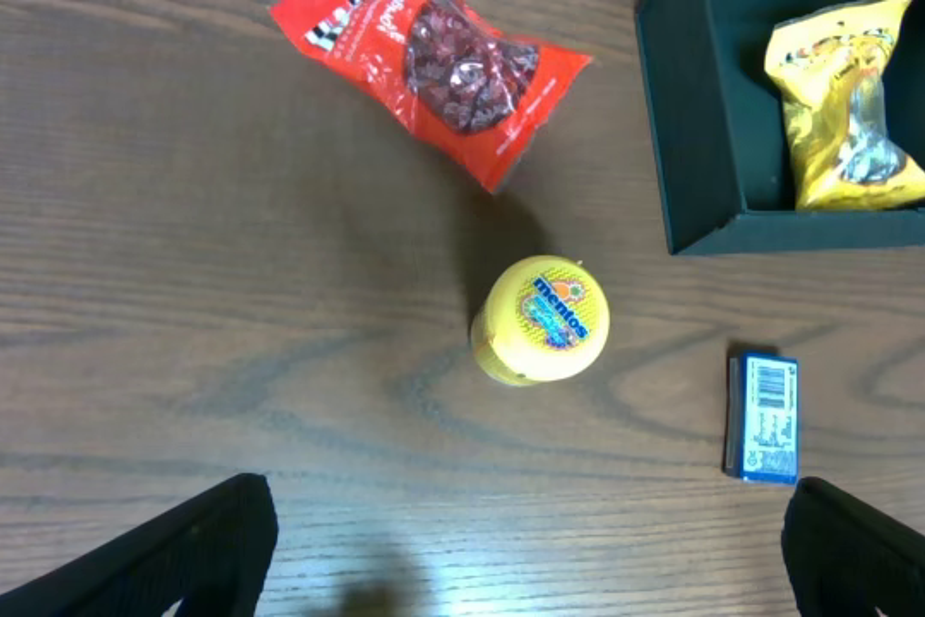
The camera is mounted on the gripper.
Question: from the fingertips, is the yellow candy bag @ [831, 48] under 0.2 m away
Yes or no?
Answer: no

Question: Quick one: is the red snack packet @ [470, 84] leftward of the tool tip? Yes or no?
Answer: yes

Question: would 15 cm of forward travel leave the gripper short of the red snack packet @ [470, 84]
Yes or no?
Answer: yes

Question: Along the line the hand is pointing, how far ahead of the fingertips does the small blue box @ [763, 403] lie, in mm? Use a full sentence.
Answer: Looking down the gripper's axis, the fingertips are behind the small blue box @ [763, 403] by 205 mm.

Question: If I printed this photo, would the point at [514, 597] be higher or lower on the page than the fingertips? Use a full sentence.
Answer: In the photo, the point at [514, 597] appears lower than the fingertips.

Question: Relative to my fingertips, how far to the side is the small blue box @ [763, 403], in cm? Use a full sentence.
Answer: The horizontal offset in the image from the tool tip to the small blue box @ [763, 403] is 14.4 cm right.

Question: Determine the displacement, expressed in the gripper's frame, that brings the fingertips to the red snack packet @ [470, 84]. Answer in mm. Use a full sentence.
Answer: The hand-frame displacement from the fingertips to the red snack packet @ [470, 84] is 32 mm left, 47 mm up and 281 mm forward.

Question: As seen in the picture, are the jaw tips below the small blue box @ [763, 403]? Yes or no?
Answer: Yes.

